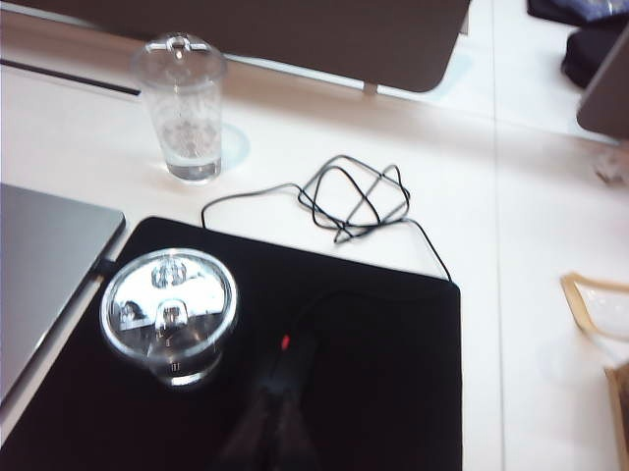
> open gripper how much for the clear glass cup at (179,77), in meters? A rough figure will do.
0.08 meters
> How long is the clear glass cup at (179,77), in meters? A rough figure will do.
0.16 meters
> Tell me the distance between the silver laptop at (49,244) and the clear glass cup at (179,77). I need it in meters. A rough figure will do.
0.21 meters
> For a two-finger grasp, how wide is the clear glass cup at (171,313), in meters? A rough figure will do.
0.09 meters
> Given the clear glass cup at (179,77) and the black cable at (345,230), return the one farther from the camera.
the black cable
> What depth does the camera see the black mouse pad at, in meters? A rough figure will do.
0.41 meters
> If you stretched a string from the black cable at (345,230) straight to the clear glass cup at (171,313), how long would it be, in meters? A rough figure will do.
0.25 meters
